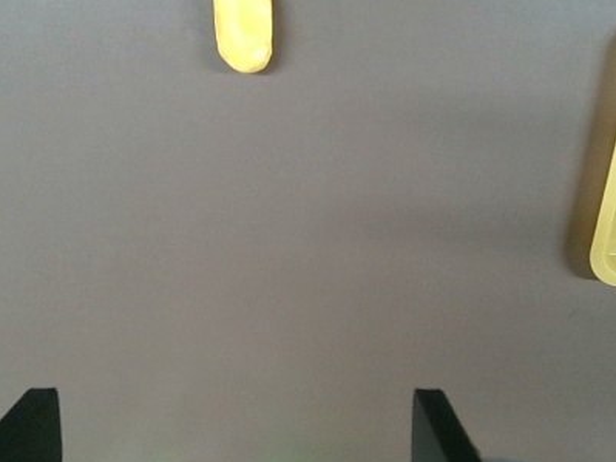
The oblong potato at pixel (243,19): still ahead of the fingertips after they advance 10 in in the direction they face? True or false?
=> True.
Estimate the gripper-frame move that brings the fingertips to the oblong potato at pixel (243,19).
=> Left 0.7 in, up 7.5 in and forward 14.8 in.
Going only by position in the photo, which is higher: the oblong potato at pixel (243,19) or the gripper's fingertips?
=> The oblong potato at pixel (243,19).
